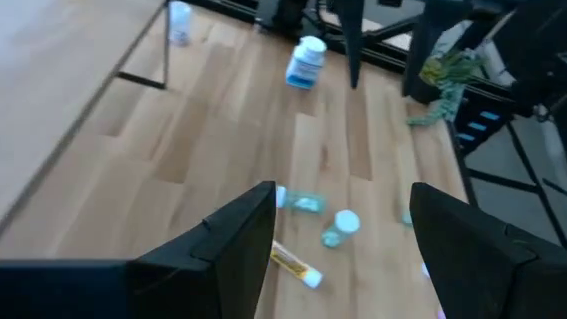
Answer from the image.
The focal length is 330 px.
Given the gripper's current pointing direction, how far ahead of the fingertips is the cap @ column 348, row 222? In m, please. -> Looks like 0.225 meters.
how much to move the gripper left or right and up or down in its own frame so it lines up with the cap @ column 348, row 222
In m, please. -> Shift 0.022 meters to the right and 0.161 meters down.
